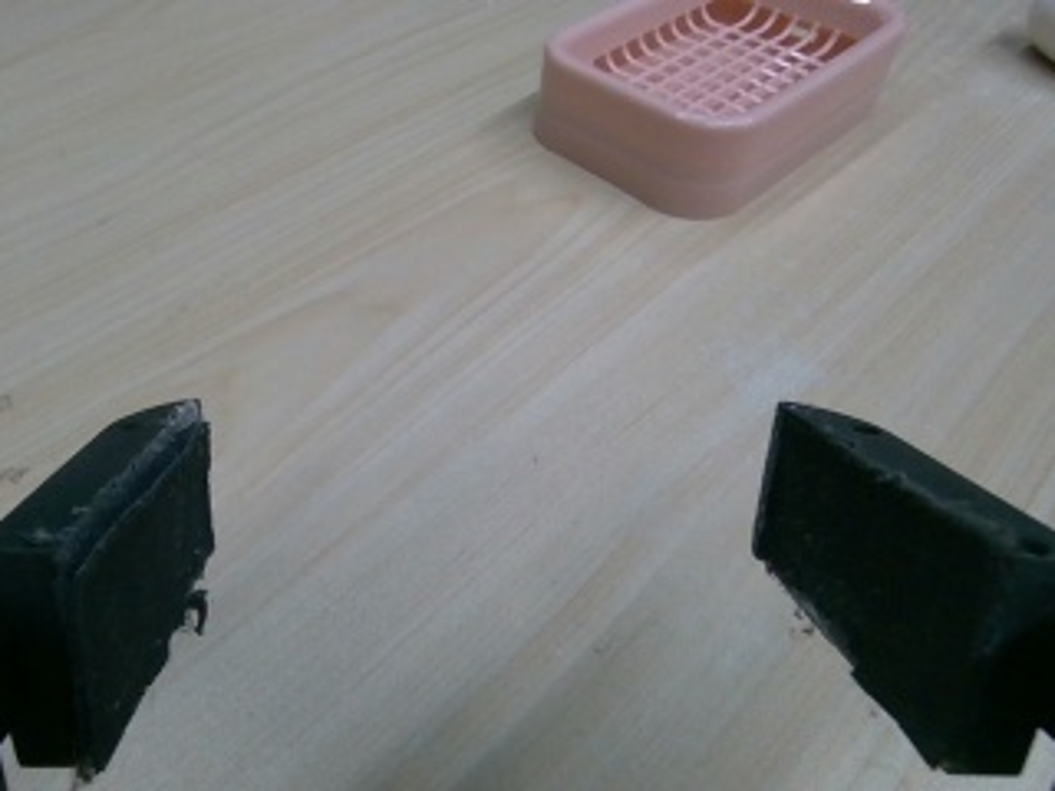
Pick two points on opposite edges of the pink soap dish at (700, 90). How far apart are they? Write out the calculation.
Real span ≈ 12.8 cm
Opposite edges: (539, 108), (872, 108)
Span in pixels = 872 - 539 = 333 px
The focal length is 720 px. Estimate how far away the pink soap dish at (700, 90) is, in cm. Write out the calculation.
Distance from the camera = focal length × real span / span in pixels = 720 × 12.8 / 333 = 27.7 cm
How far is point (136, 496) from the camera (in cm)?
7.3
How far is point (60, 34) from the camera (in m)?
0.34
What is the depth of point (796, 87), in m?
0.23
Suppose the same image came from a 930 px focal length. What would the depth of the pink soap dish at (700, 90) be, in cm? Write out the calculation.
Distance from the camera = focal length × real span / span in pixels = 930 × 12.8 / 333 = 35.7 cm
